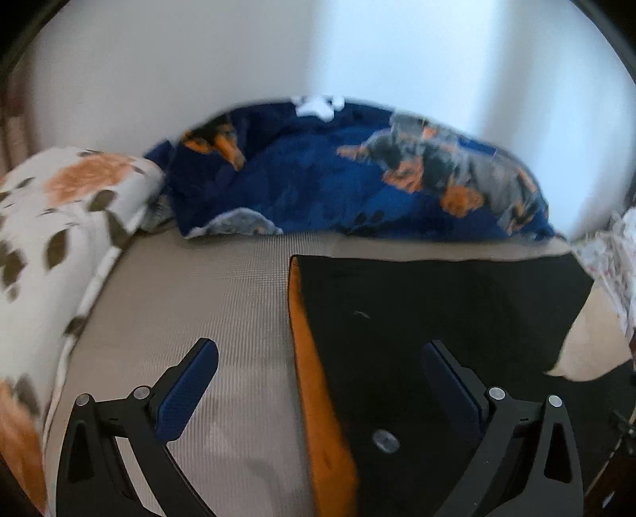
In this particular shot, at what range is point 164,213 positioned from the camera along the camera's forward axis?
288mm

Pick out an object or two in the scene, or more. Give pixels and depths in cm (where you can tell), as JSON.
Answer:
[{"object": "floral pillow", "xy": [67, 222]}, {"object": "snap", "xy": [385, 442], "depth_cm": 14.2}]

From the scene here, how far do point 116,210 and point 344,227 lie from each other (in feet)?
1.039

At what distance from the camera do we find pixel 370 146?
30.1 centimetres

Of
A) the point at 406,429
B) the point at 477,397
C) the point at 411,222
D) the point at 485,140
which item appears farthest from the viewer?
the point at 485,140

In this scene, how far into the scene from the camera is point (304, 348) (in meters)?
0.188

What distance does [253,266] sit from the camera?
277 mm

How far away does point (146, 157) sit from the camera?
1.073 feet

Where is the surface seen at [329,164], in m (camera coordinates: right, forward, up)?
(0.014, 0.282, 0.129)

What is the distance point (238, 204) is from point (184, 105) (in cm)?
26.3

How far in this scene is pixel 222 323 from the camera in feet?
0.723

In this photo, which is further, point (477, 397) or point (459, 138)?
point (459, 138)

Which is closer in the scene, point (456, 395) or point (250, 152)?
point (456, 395)

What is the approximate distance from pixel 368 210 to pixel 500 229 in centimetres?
26.9

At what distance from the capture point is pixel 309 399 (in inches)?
6.38

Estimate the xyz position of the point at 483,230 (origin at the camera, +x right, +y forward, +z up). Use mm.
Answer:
(277, 338, 65)

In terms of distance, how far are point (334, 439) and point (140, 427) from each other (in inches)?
5.44

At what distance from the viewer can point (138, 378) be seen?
0.537 ft
